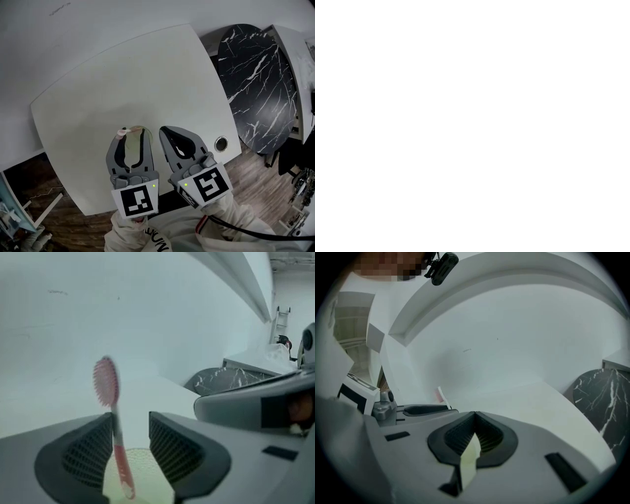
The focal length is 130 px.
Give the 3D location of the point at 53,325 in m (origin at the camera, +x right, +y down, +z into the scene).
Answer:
(-0.252, -0.119, 0.247)

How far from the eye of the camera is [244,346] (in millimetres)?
1380

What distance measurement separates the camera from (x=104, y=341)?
0.355m

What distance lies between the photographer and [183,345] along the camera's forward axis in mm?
609

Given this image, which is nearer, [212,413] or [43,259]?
[212,413]

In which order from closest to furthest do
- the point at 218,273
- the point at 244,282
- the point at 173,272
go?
1. the point at 173,272
2. the point at 218,273
3. the point at 244,282

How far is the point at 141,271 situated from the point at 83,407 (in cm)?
44.8

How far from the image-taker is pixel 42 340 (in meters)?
0.241

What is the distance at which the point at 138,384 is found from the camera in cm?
49.4

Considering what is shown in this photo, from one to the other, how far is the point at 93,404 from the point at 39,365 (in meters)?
0.177

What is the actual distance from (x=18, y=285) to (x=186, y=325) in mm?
616

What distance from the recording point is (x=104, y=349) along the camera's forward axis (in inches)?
14.36

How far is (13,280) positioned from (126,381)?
44.3cm

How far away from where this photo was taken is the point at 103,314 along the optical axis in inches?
12.61

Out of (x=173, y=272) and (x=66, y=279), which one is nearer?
(x=66, y=279)

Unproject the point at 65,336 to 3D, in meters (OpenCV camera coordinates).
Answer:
(-0.232, -0.099, 0.278)

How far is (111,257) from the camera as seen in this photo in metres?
0.260

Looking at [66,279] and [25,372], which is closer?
[66,279]

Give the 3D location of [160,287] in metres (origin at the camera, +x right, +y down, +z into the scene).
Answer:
(0.022, -0.318, 0.410)

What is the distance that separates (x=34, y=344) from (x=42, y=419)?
0.598 ft

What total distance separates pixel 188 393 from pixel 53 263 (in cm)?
57.0

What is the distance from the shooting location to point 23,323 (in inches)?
7.70

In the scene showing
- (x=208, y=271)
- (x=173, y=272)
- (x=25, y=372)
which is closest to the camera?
(x=25, y=372)
